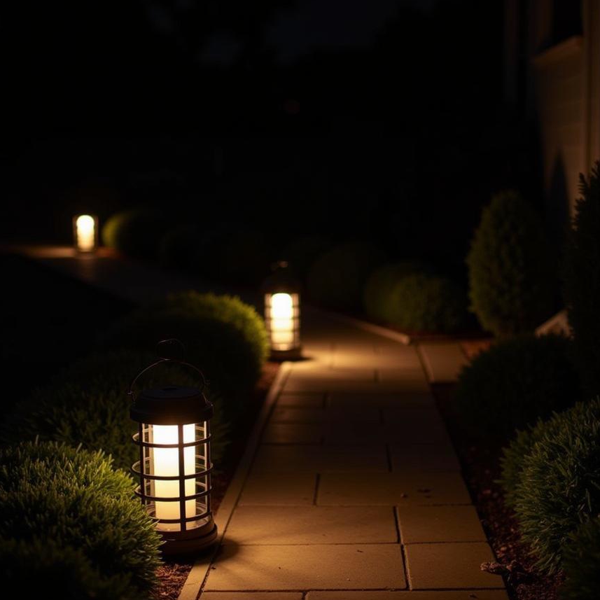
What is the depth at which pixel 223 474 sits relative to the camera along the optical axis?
603 centimetres

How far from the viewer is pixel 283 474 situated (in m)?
5.92

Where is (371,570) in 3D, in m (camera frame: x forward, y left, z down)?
(4.31, -0.31, 1.17)

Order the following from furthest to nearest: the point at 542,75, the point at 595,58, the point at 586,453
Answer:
the point at 542,75 > the point at 595,58 > the point at 586,453

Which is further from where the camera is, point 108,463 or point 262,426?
point 262,426

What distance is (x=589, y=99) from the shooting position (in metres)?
8.44

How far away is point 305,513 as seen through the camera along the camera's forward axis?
5152mm

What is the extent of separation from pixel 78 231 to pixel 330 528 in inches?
671

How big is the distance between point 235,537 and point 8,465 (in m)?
1.21

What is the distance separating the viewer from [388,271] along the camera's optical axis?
12068 millimetres

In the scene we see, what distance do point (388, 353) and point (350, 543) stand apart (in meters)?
5.53

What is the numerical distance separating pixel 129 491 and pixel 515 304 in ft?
21.5

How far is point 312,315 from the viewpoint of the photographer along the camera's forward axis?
1276 cm

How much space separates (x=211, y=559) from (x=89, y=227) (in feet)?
57.0

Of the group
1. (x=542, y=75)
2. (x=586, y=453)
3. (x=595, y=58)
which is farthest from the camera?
(x=542, y=75)

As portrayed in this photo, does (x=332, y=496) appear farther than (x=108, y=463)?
Yes

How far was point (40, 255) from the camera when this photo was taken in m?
19.9

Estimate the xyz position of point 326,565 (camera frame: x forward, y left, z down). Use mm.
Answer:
(4377, -118, 1170)

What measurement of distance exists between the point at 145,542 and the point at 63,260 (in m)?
15.9

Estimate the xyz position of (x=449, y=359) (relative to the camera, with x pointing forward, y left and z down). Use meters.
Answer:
(9.69, -1.47, 0.59)

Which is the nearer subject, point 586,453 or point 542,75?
point 586,453

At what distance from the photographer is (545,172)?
11.0 m

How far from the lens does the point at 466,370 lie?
698 centimetres
